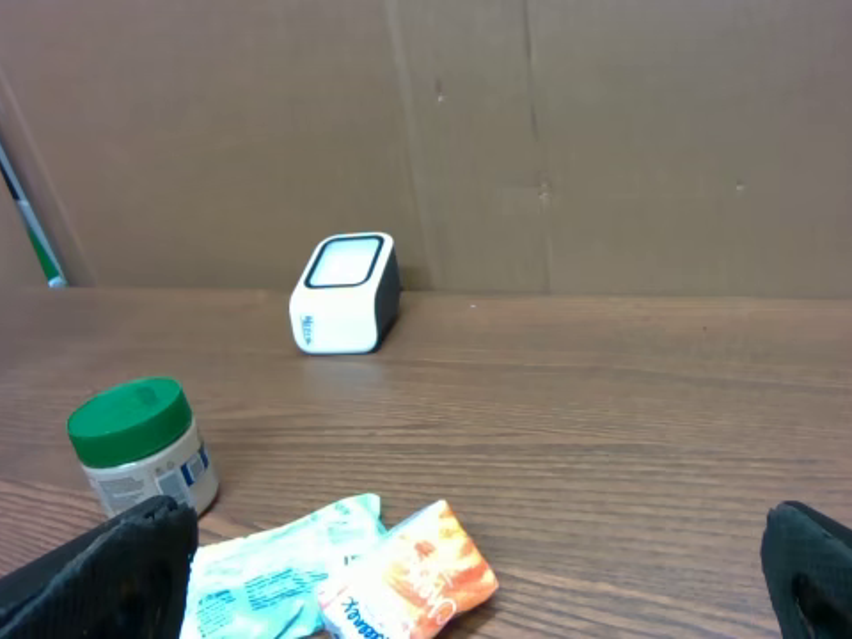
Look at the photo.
**How big is the sideways gap from the hand to the packet at (260, 570), and which way, in centimetres? No need to be exact.**
12 left

**For alignment with the jar, would you move the gripper left or right?**
left

**Determine if the end effector, advanced 18 cm along its pointing direction, would still be short of the packet at (260, 570). Return a boolean.**
False

**By how much should the gripper move forward to bring its tips level with the jar, in centimetres? No need to be exact. Number only.**
21

**To aim at the packet at (260, 570), must I shift up or down in what my camera sees?**
down

